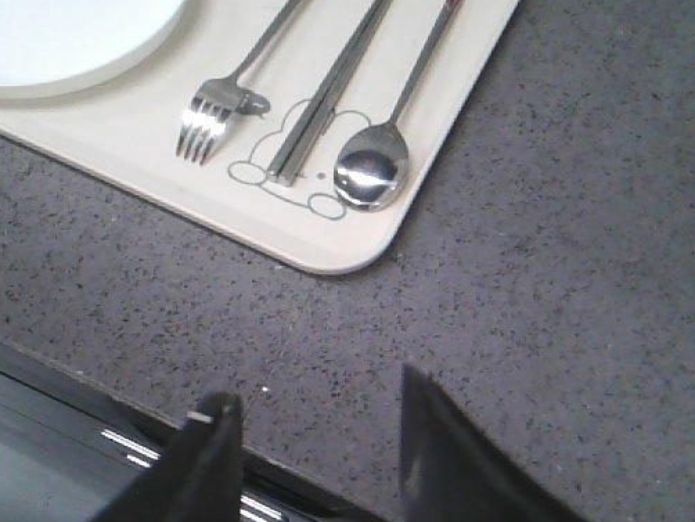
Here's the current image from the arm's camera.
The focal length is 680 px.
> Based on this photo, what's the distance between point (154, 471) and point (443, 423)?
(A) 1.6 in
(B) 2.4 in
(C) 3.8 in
A
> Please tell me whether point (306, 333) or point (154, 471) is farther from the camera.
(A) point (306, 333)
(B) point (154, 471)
A
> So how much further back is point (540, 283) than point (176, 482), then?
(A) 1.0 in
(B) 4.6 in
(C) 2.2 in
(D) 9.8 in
D
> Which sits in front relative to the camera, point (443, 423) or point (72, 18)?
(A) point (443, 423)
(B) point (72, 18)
A
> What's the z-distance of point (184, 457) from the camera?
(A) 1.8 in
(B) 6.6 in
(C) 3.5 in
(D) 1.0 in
C
